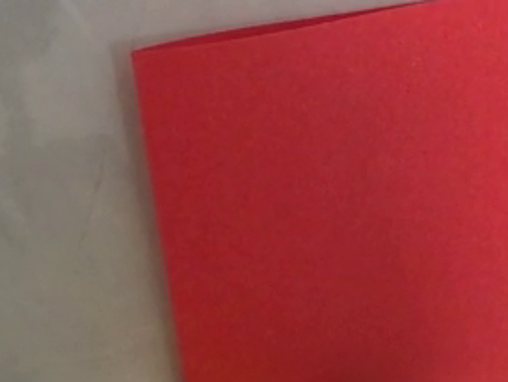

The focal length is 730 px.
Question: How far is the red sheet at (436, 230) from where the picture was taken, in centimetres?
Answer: 8.9

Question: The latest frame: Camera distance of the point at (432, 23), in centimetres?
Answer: 8.2

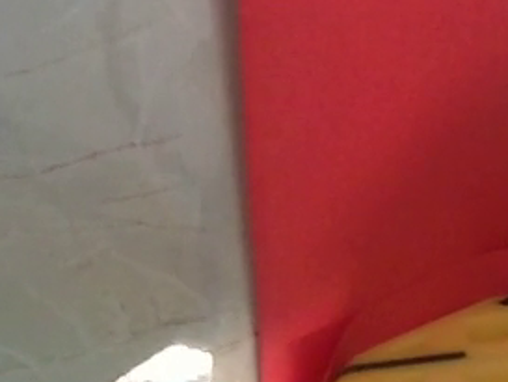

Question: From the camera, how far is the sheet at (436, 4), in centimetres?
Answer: 11.0

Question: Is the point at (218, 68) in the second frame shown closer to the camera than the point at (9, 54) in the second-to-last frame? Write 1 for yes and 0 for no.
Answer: 0

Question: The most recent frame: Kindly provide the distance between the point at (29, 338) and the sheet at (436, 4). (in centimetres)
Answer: 7.4

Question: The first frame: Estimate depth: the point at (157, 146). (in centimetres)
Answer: 7.4

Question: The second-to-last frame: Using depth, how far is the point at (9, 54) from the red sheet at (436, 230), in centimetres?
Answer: 5.2

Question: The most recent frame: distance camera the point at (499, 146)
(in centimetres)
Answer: 12.5

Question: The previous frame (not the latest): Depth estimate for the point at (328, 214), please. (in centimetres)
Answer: 8.3

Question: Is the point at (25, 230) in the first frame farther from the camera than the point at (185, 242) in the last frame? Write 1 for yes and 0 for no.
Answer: 0

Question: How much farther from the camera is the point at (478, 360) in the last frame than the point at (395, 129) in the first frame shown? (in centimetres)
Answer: 2.6

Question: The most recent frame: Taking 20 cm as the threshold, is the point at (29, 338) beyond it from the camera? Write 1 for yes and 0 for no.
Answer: 0

